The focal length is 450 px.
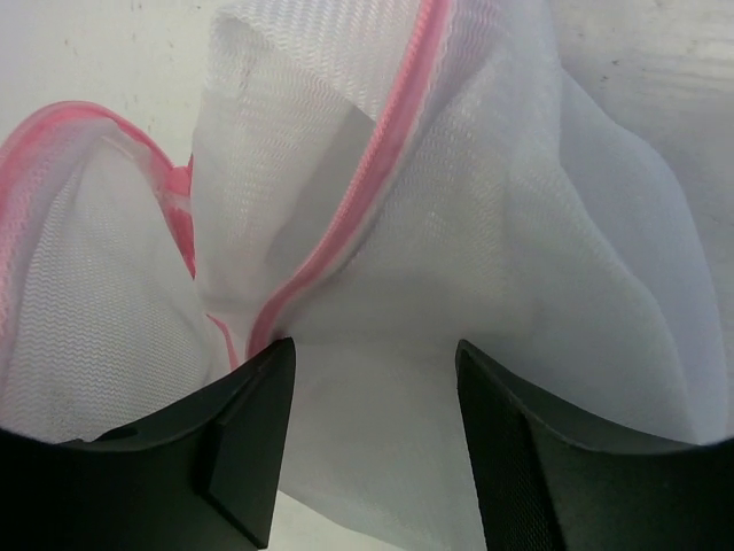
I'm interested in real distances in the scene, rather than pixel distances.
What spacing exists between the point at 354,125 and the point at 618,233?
0.253 ft

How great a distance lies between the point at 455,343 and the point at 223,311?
3.22 inches

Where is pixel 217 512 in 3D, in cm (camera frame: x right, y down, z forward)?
(-2.7, 4.0, 7.7)

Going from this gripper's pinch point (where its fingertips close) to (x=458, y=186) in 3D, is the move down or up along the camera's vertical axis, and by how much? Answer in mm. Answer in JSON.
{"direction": "up", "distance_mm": 44}

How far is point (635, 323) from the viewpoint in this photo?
111mm

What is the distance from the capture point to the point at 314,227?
14.2 cm

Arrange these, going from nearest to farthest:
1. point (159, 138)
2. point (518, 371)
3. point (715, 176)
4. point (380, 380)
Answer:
point (715, 176)
point (518, 371)
point (380, 380)
point (159, 138)

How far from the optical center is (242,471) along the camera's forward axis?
0.092 metres

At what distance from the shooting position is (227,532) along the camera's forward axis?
83mm

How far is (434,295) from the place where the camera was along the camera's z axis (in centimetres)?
13.8

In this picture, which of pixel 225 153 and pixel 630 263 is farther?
pixel 225 153

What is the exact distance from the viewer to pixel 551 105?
0.111 metres

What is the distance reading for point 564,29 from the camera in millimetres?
116

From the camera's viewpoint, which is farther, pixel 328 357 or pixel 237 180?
pixel 328 357

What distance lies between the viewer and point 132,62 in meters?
0.241

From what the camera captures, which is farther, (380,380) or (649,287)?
(380,380)

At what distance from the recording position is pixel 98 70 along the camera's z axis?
0.265m

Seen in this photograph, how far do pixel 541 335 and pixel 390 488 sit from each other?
9.3cm

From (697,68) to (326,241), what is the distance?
0.102m

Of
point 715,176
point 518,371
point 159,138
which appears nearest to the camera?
point 715,176

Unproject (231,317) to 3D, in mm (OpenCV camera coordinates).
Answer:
(-52, 12, 160)

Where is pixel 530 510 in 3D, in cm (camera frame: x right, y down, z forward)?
(2.6, 3.8, 7.6)

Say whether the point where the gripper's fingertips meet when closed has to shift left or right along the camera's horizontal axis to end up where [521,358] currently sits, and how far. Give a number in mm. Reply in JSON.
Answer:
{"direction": "right", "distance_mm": 44}

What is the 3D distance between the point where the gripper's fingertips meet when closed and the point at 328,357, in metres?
0.025

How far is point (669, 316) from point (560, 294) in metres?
0.027

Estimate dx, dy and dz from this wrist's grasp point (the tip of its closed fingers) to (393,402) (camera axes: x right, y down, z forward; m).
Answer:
(0.008, 0.026, 0.016)

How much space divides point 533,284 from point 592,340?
2.1 centimetres
